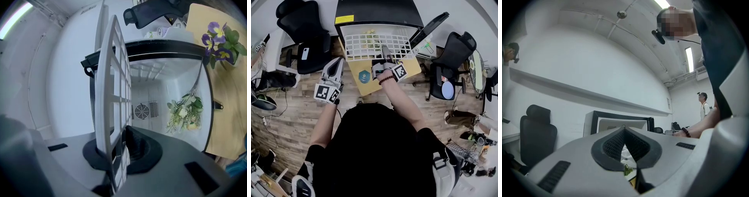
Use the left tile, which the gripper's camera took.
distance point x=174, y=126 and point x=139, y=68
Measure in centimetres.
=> roughly 32 centimetres
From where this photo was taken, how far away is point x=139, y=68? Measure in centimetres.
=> roughly 21 centimetres
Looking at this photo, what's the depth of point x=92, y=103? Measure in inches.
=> roughly 8 inches
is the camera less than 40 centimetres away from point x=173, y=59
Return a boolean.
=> true
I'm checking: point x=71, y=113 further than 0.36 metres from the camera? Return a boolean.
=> true
